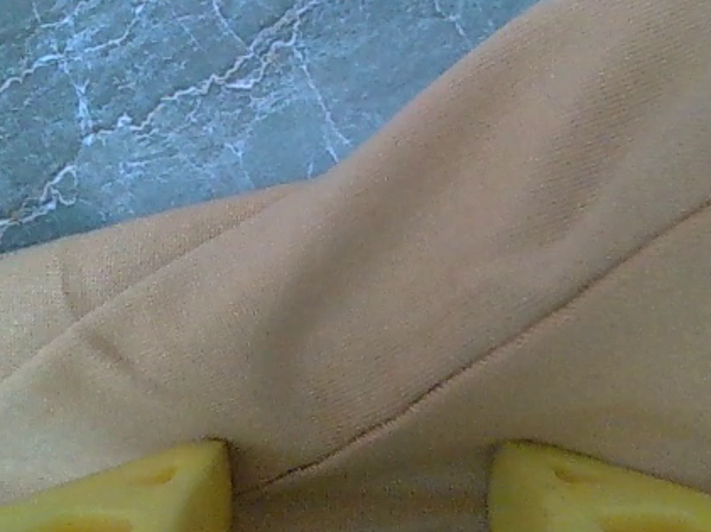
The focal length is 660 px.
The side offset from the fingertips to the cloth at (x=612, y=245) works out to 3.0 cm to the right.
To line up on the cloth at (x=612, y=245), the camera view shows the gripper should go up.
